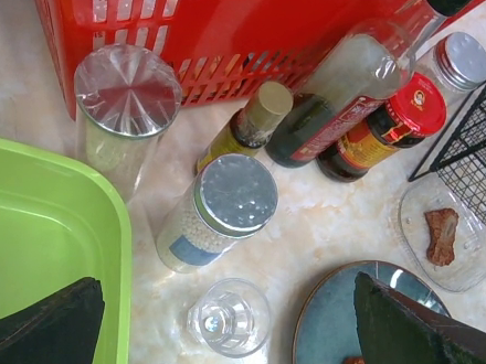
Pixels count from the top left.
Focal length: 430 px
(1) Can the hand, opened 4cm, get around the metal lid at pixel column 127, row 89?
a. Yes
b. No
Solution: b
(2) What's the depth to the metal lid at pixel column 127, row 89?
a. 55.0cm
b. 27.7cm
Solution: b
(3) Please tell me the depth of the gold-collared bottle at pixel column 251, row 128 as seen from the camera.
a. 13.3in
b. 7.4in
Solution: a
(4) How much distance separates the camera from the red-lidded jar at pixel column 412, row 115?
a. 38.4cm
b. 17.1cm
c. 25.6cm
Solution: a
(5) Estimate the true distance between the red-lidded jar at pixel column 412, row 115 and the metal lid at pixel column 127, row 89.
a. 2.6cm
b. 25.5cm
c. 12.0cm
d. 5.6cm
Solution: b
